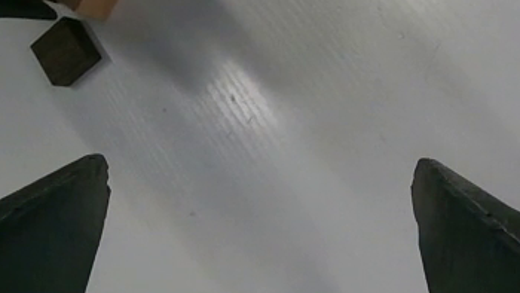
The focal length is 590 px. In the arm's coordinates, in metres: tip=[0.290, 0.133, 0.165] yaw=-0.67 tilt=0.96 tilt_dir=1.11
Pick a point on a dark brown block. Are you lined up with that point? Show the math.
Dark brown block: pixel (67, 52)
Spot straight below the gripper: (362, 150)
Offset right in the image: about -0.167 m
Offset up in the image: about 0.055 m
Image right, in the arm's axes = (cos(yaw), sin(yaw)) = (cos(-0.67), sin(-0.67)) = (0.784, -0.621)
Image up, in the arm's axes = (-sin(yaw), cos(yaw)) = (0.621, 0.784)
Move = offset right * image right + offset up * image up = -0.167 * (0.784, -0.621) + 0.055 * (0.621, 0.784) = (-0.097, 0.147) m
New position = tip + move = (0.290, 0.133) + (-0.097, 0.147) = (0.193, 0.280) m
Distance to move = sqrt((-0.097)^2 + 0.147^2) = 0.176 m
Lined up (within 0.02 m)? 0.176 >= 0.02, so no
